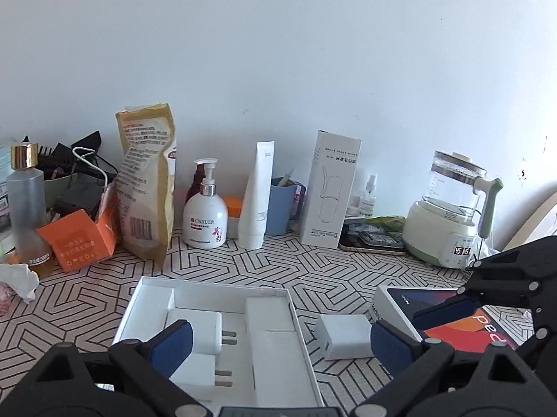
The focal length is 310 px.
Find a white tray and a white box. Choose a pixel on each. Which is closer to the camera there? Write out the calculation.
White tray: pixel (269, 366), depth ≈ 25.0 cm
White box: pixel (335, 153), depth ≈ 51.0 cm
Comparison: 25.0 < 51.0
Answer: white tray
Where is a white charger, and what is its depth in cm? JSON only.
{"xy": [342, 336], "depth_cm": 30.9}
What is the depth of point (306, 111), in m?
0.574
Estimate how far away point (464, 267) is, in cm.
57.8
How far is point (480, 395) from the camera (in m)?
0.057
